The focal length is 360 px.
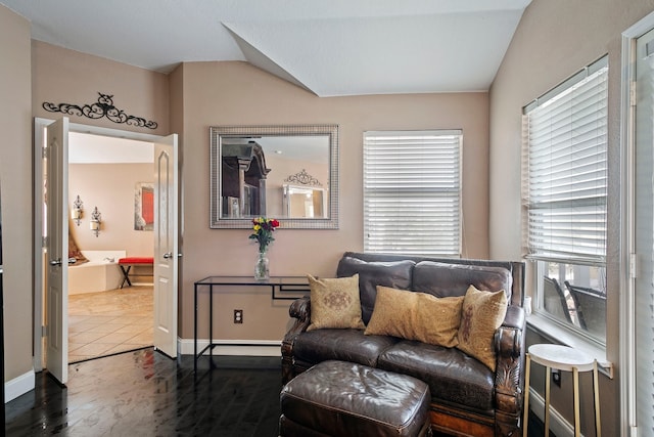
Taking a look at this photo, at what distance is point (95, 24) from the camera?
2812 millimetres

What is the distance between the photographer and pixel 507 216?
115 inches

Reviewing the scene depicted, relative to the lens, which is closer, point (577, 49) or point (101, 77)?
point (577, 49)

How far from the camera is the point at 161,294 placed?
11.6 ft

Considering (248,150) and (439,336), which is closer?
(439,336)

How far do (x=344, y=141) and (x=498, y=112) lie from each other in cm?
137

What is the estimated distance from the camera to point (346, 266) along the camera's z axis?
3082 mm

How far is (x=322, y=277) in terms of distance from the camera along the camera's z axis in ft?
11.4

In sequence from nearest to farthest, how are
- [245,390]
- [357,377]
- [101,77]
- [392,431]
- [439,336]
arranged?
1. [392,431]
2. [357,377]
3. [439,336]
4. [245,390]
5. [101,77]

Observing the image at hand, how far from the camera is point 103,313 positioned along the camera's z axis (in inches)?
198

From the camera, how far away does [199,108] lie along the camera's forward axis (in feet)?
11.6

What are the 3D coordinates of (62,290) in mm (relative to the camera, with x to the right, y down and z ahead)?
(-2099, 568, 2871)

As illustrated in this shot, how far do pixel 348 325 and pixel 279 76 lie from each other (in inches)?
92.7

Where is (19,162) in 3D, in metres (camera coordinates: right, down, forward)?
(-2.34, -0.43, 2.76)

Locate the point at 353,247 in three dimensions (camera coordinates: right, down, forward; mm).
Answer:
(251, 275, 3477)

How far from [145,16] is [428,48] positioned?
7.18 feet

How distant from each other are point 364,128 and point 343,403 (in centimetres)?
247

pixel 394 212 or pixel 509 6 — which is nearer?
pixel 509 6

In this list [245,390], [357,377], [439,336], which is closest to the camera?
[357,377]

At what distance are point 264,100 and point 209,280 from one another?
178 centimetres

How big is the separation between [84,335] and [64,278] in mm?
1627

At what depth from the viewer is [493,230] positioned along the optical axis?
3.24 m

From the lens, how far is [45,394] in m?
2.69
